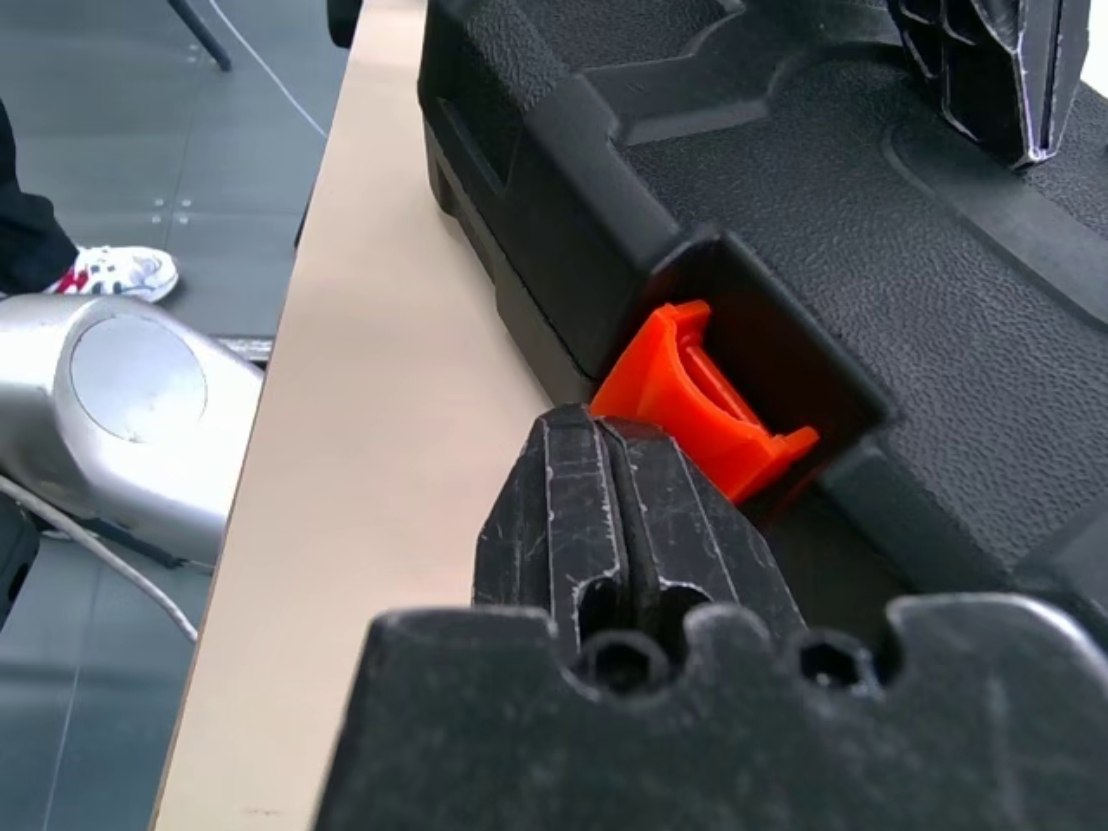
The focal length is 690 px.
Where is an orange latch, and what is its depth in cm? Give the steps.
Pixel: (712, 405)
Endpoints: (628, 343), (793, 463)
Span in the image = √((793 − 628)² + (463 − 343)²) = 204 px
Actual span ≈ 3.0 cm
Depth = focal length × actual span ÷ span in the image = 690 × 3.0 ÷ 204 = 10.1 cm
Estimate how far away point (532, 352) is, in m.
0.154
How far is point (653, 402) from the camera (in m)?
0.100
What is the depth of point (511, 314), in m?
0.155
